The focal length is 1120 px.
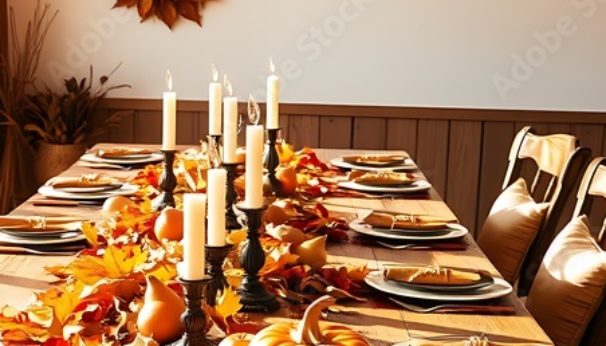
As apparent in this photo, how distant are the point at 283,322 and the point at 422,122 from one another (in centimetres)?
423

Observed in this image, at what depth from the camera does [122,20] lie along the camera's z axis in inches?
227

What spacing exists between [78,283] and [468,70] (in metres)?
3.94

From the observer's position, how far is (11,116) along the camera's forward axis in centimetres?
568

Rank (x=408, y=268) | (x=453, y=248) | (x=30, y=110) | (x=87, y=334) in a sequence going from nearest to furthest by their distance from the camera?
(x=87, y=334)
(x=408, y=268)
(x=453, y=248)
(x=30, y=110)

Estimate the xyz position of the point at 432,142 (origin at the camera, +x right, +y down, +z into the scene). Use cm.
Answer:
(66, -15, 584)

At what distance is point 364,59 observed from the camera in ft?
18.9

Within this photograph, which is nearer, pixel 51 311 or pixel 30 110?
pixel 51 311

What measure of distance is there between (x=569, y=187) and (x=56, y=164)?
3.02 m

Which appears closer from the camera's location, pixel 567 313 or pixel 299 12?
pixel 567 313

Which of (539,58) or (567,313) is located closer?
(567,313)

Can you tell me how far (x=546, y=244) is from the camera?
3451mm

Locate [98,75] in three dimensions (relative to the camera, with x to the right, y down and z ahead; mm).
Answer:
(-1073, -512, 5821)

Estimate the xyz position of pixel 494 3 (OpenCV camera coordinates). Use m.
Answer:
(0.94, -0.84, 5.71)

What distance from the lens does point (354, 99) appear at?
5.80 m

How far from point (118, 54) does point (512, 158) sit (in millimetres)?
2503

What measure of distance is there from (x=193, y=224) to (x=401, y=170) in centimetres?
242

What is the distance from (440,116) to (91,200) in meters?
2.91

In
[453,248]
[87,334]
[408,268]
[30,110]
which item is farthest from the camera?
[30,110]

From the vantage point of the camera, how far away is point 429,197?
354cm

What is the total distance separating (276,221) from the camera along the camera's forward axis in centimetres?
258

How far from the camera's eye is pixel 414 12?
5.72 m

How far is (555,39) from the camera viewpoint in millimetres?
5730
